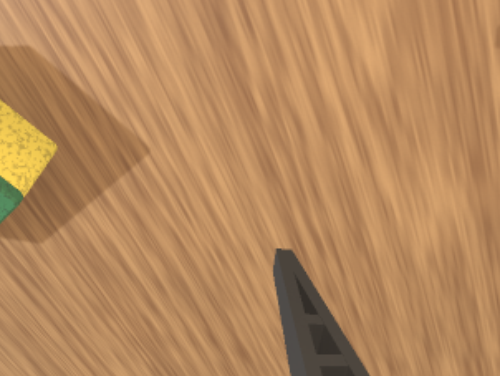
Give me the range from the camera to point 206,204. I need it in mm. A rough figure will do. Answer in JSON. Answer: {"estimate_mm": 232}
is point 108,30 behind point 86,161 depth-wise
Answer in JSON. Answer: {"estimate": false}
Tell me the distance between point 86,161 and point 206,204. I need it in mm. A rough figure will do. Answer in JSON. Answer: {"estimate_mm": 52}
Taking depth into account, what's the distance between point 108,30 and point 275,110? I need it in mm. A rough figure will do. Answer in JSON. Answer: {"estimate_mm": 63}
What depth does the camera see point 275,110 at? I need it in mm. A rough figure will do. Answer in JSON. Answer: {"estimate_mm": 198}
